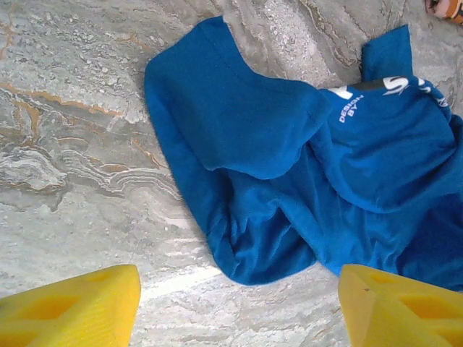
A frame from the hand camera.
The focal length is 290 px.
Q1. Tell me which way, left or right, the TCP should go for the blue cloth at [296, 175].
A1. right

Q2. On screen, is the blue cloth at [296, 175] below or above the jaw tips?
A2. above

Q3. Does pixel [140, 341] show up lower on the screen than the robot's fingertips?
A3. yes

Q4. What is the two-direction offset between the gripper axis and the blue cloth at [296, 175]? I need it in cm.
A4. right by 5.2 cm; down by 3.9 cm

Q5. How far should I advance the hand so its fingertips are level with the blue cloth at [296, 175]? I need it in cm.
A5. 16.1 cm

